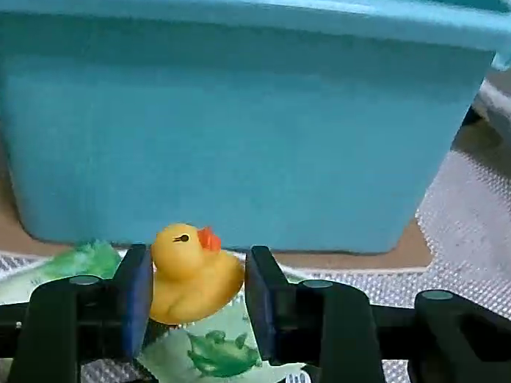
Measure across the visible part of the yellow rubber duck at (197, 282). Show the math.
Physical span ≈ 2.7 cm
Endpoints: (197, 321), (198, 228)
Span in the image = √((198 − 197)² + (321 − 228)²) = 93 px
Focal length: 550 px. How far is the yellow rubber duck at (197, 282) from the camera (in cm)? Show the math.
Depth = focal length × physical span ÷ span in the image = 550 × 2.7 ÷ 93 = 16.0 cm
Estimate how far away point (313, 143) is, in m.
0.24
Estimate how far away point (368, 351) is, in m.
0.08
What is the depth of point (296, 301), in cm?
11.1
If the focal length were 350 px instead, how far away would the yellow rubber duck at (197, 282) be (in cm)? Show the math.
Depth = focal length × physical span ÷ span in the image = 350 × 2.7 ÷ 93 = 10.2 cm
